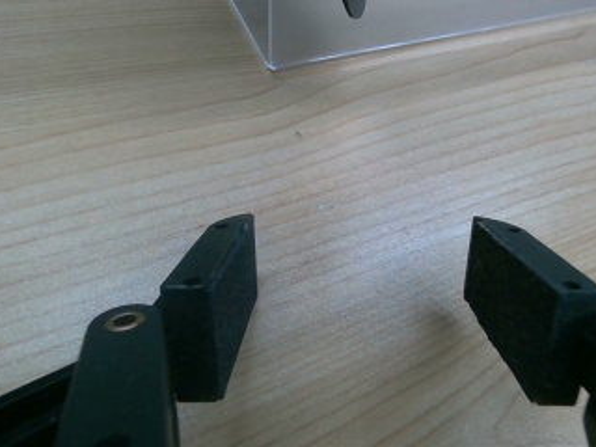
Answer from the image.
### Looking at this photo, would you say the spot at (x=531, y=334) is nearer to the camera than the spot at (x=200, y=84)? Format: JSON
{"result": true}

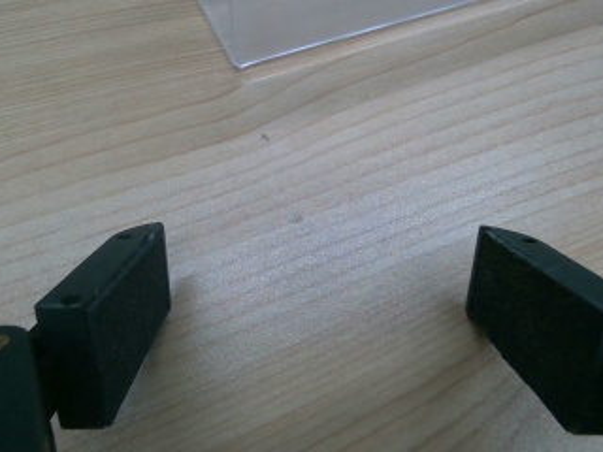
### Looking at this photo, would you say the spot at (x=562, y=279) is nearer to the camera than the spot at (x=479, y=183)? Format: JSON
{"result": true}

